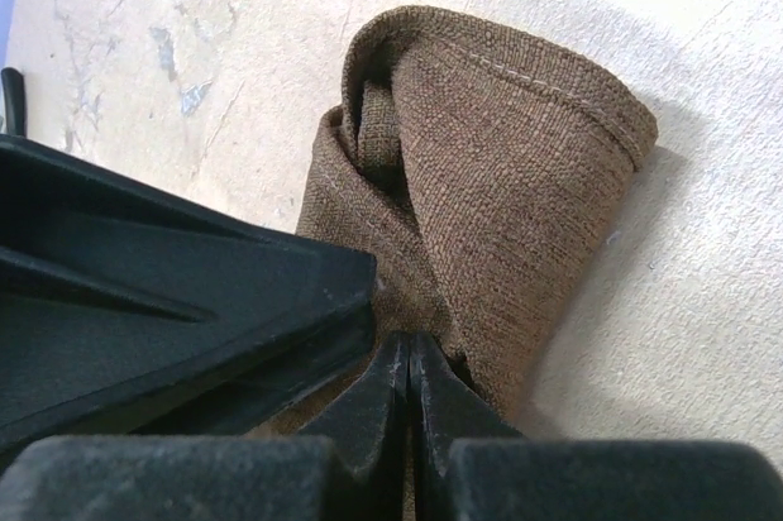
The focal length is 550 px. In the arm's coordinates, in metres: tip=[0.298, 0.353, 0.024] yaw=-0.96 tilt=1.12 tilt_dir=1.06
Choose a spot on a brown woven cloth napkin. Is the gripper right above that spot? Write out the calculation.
Brown woven cloth napkin: at (485, 140)
Spot straight below the gripper: (409, 342)
Gap right in the picture ~ 0.038 m
Gap up in the picture ~ 0.043 m
Picture right, in the arm's axes = (cos(yaw), sin(yaw)) = (cos(-0.96), sin(-0.96)) = (0.574, -0.819)
Picture up, in the arm's axes = (-sin(yaw), cos(yaw)) = (0.819, 0.574)
Move = gap right * picture right + gap up * picture up = 0.038 * (0.574, -0.819) + 0.043 * (0.819, 0.574) = (0.057, -0.006) m
Target = tip + move = (0.298, 0.353) + (0.057, -0.006) = (0.355, 0.347) m
Distance to move = sqrt(0.057**2 + (-0.006)**2) = 0.057 m
Lined up (within 0.02 m)? 0.057 >= 0.02, so no
